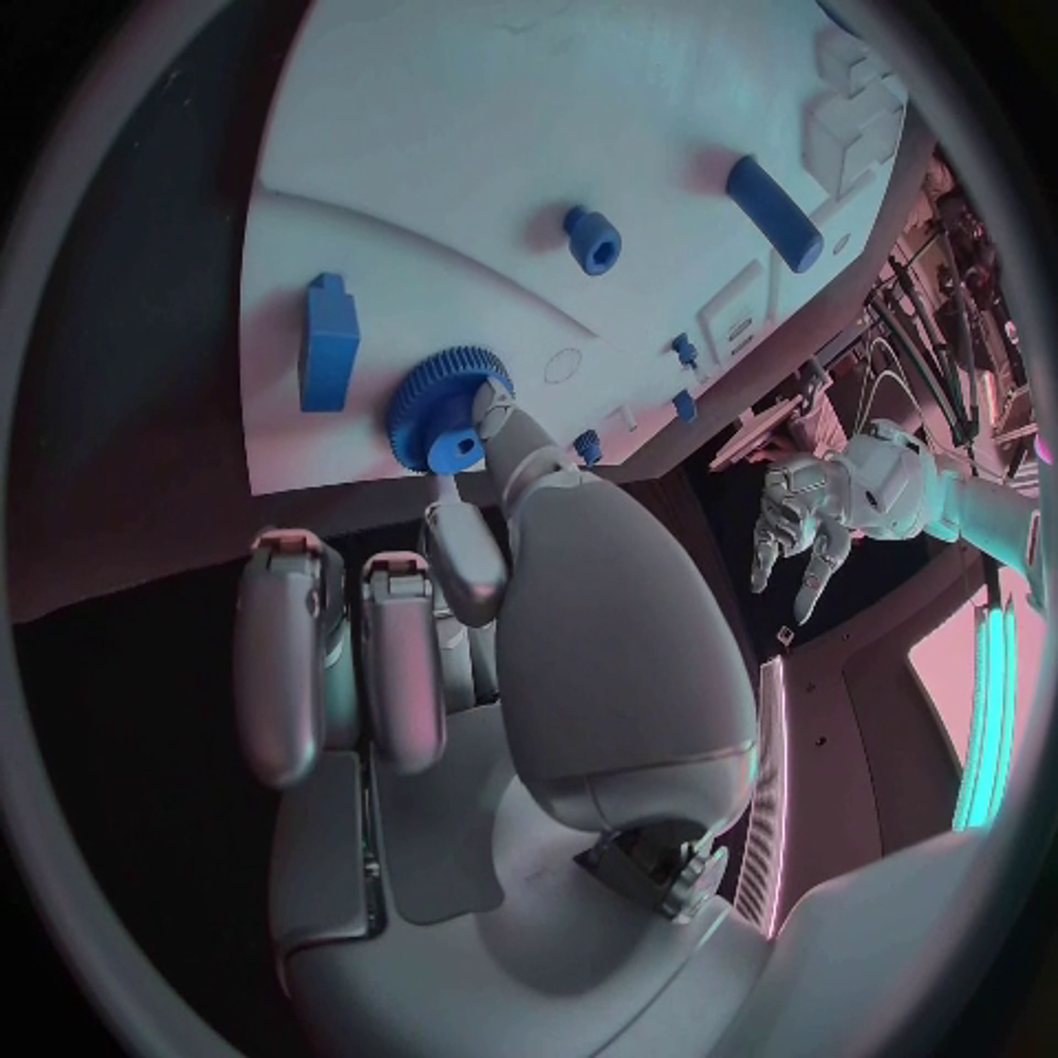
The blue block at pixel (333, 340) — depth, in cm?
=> 5.5 cm.
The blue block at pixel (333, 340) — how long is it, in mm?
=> 31 mm.
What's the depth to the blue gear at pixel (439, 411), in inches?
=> 4.5 in.
